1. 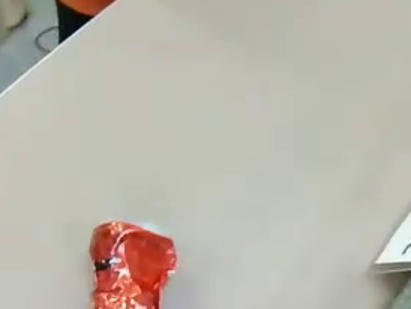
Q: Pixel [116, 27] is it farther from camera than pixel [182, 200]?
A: yep
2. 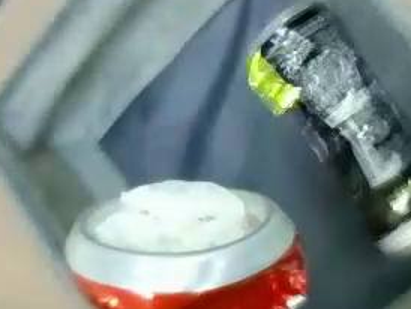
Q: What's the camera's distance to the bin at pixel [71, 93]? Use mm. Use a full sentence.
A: The camera sees the bin at pixel [71, 93] at a depth of 349 millimeters.
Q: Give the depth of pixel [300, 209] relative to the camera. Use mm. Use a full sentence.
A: The distance between the camera and pixel [300, 209] comes out to 324 millimeters.
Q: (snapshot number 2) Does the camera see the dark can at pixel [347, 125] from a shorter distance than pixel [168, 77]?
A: yep
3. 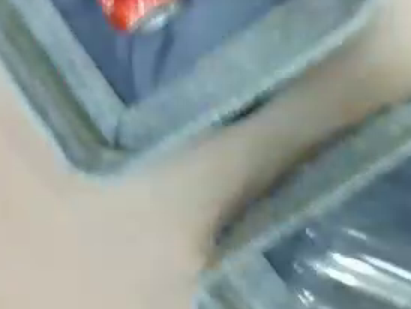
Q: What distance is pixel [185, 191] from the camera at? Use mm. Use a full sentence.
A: Measured from the camera, pixel [185, 191] is 416 millimeters away.
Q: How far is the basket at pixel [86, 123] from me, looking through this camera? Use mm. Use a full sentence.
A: In camera coordinates, the basket at pixel [86, 123] has a depth of 383 millimeters.
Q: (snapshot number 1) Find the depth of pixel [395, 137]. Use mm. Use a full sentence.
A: The range from the camera to pixel [395, 137] is 432 millimeters.
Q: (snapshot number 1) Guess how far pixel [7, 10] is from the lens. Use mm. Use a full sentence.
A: From where the picture was taken, pixel [7, 10] is about 1587 millimeters away.
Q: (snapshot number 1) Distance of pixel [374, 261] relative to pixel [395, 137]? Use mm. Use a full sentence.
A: Pixel [374, 261] lies at a distance from pixel [395, 137] of about 111 millimeters.
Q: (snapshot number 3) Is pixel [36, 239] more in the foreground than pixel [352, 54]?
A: nope
